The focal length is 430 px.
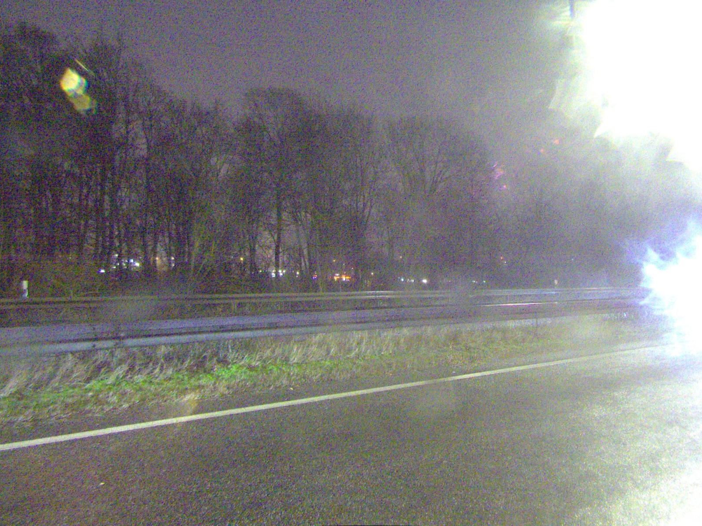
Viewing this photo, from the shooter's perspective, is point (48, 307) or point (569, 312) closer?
point (569, 312)

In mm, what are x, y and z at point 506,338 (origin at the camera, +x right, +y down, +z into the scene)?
(2981, 1388, 8145)

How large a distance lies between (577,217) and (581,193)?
120 inches

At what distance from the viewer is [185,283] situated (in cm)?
1861

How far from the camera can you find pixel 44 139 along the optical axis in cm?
2492

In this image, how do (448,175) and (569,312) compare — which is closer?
(569,312)

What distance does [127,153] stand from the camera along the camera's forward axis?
120ft

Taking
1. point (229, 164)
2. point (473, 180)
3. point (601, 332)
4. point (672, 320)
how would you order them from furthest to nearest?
point (473, 180)
point (229, 164)
point (672, 320)
point (601, 332)

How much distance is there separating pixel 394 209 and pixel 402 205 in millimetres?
511

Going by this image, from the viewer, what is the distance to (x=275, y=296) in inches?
648

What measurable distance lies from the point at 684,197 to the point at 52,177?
30947 mm

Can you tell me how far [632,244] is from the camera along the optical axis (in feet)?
108

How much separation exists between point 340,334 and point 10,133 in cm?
2312

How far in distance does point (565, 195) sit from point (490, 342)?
51.3m

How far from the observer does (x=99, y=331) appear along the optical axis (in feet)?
17.1

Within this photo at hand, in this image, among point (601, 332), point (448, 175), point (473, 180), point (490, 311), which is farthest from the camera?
point (473, 180)

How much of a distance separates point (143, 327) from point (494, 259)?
204ft

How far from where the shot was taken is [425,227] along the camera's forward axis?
23.3 metres

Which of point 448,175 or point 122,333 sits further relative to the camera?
point 448,175

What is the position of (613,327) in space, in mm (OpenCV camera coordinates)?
(6129, 1441, 9776)

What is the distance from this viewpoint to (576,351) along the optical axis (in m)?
7.16

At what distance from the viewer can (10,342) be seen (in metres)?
4.83

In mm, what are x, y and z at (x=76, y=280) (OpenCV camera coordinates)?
(-12403, 775, 20202)
